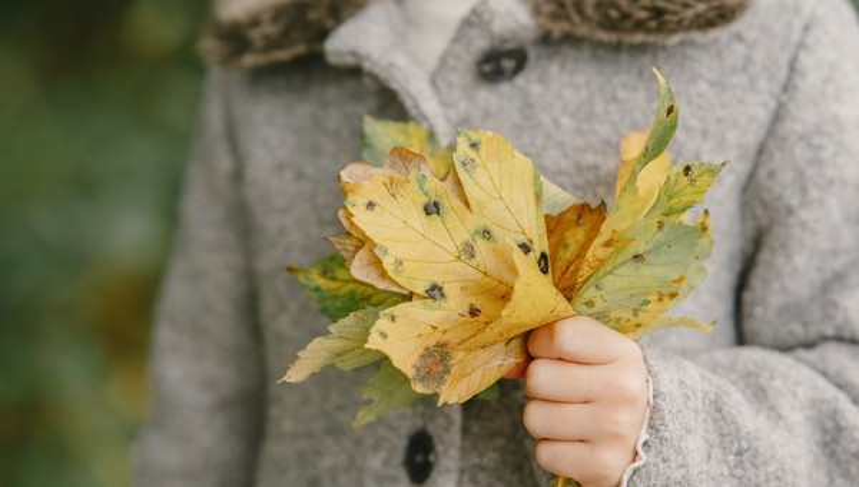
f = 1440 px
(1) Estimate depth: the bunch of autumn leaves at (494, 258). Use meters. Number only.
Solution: 0.528
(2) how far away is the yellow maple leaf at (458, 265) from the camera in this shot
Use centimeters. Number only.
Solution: 52.7
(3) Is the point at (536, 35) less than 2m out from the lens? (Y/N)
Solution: Y
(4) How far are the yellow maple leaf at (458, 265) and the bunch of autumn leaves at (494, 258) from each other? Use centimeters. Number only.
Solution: 1.3
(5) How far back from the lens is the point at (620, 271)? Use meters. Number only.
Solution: 0.528
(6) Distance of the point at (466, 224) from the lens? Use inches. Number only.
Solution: 20.8
